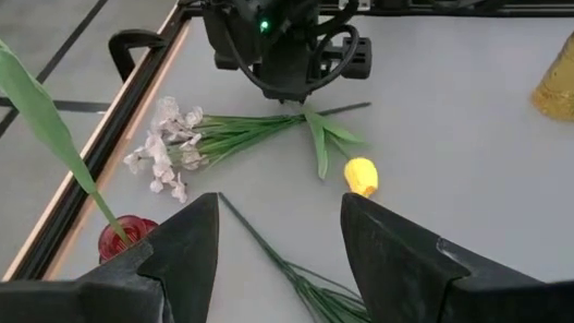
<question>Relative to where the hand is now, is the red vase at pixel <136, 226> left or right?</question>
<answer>left</answer>
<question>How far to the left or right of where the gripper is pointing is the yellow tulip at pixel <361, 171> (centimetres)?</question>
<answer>right: 10.9 centimetres</answer>
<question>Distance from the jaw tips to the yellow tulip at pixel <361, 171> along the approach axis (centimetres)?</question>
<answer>24.7 centimetres</answer>
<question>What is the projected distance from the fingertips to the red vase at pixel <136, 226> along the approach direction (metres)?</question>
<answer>0.115 metres</answer>
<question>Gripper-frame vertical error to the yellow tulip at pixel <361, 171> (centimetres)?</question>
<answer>down: 9.4 centimetres</answer>
